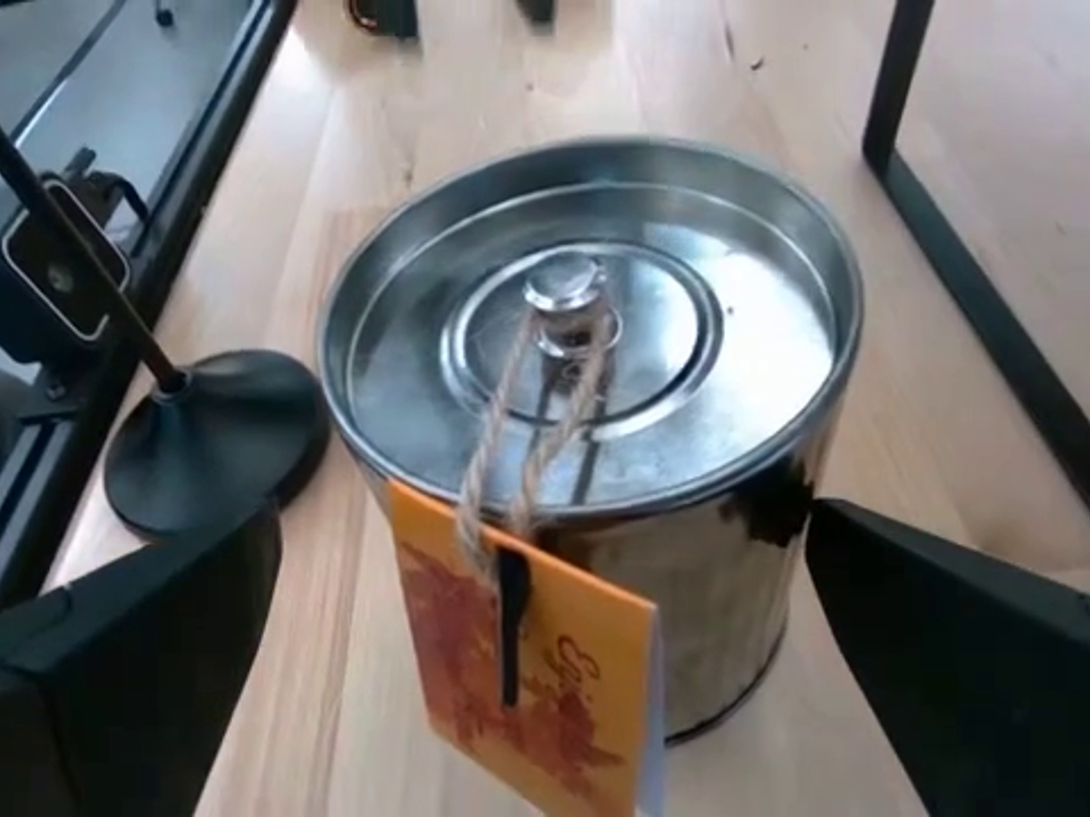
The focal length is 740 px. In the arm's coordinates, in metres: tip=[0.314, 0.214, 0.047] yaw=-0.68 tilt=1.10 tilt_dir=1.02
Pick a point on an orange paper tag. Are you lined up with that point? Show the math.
Orange paper tag: at (530, 668)
Spot straight below the gripper: (554, 529)
Error right in the image ≈ -0.002 m
Error up in the image ≈ -0.026 m
Image right, in the arm's axes = (cos(yaw), sin(yaw)) = (cos(-0.68), sin(-0.68)) = (0.778, -0.629)
Image up, in the arm's axes = (-sin(yaw), cos(yaw)) = (0.629, 0.778)
Move = error right × image right + error up × image up = -0.002 × (0.778, -0.629) + (-0.026) × (0.629, 0.778) = (-0.018, -0.019) m
Target = tip + move = (0.314, 0.214) + (-0.018, -0.019) = (0.296, 0.195) m
Distance to move = √((-0.018)² + (-0.019)²) = 0.026 m
Lined up (within 0.02 m)? 0.026 ≥ 0.02, so no
